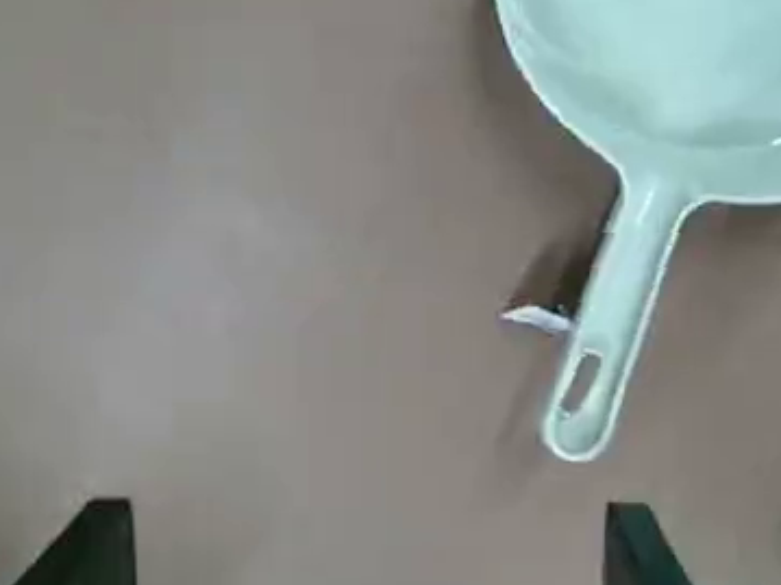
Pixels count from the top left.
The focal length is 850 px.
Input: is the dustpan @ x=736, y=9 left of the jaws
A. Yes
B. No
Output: B. No
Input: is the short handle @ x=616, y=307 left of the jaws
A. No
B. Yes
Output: A. No
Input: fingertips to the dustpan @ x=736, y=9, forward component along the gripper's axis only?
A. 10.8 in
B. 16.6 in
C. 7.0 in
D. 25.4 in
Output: A. 10.8 in
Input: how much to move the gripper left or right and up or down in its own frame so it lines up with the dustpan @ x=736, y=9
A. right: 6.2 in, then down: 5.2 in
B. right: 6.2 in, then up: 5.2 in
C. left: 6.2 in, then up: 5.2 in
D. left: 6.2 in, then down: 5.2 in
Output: B. right: 6.2 in, then up: 5.2 in
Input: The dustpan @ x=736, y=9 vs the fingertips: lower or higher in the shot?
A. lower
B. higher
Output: B. higher
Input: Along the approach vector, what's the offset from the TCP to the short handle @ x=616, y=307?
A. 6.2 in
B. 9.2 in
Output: B. 9.2 in
